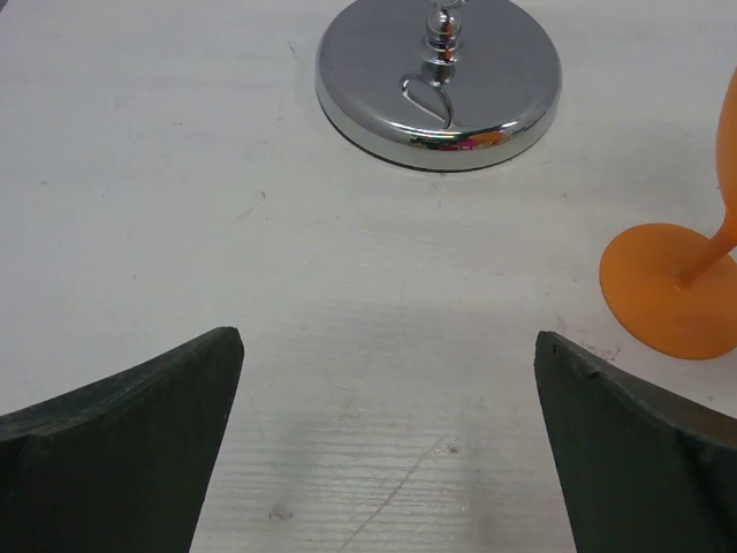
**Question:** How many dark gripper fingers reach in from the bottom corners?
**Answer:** Two

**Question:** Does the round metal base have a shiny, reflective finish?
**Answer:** Yes, it's shiny

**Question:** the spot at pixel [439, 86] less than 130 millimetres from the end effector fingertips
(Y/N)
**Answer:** N.

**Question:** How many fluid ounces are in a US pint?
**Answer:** 16 fluid ounces

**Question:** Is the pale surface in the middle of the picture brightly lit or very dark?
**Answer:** Fairly brightly lit

